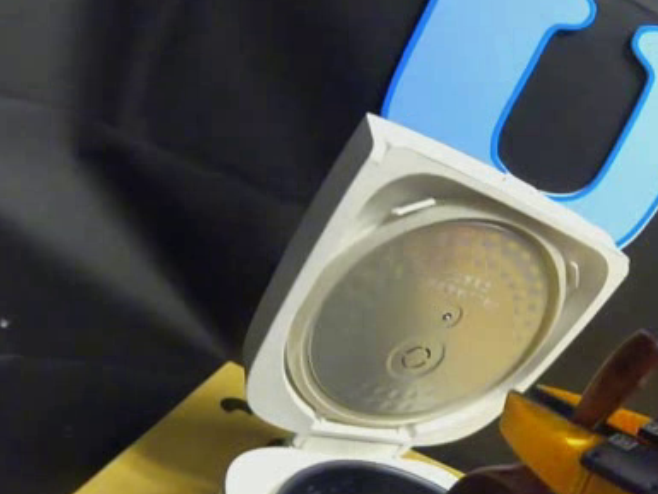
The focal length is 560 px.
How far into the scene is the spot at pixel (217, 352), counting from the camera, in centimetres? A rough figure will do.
Roughly 74 cm.
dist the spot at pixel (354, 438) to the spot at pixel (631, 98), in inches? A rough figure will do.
Roughly 17 in.
